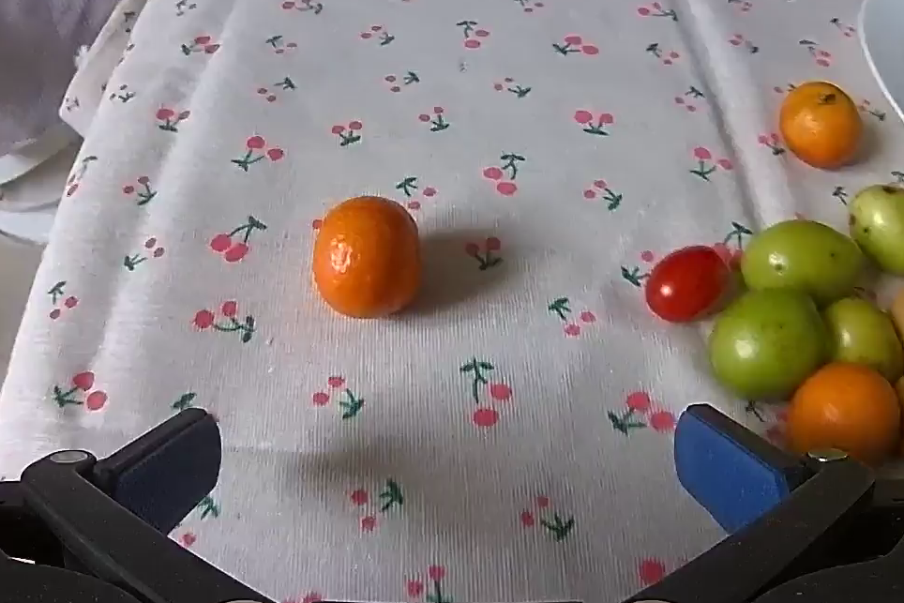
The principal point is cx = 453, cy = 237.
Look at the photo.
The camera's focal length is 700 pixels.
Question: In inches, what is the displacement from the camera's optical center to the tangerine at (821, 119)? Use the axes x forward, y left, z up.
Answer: (8.5, -5.1, 1.7)

